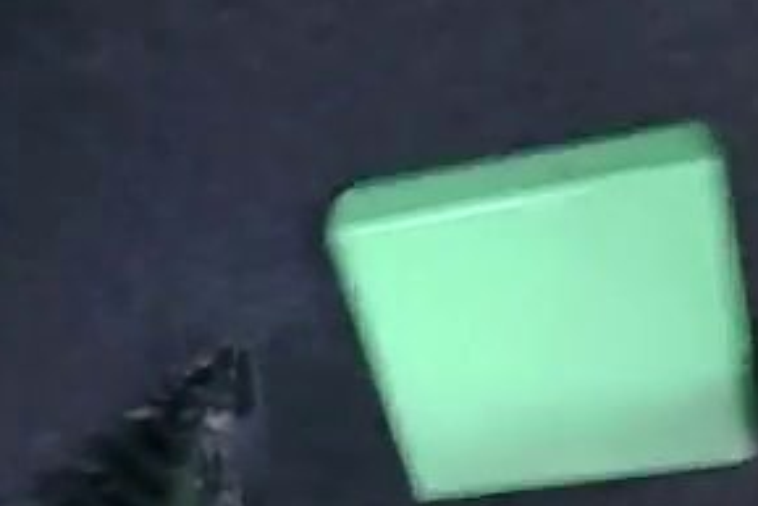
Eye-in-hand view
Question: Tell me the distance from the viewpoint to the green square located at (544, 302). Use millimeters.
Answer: about 115 millimeters

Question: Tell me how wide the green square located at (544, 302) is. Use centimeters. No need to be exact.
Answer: about 4 centimeters

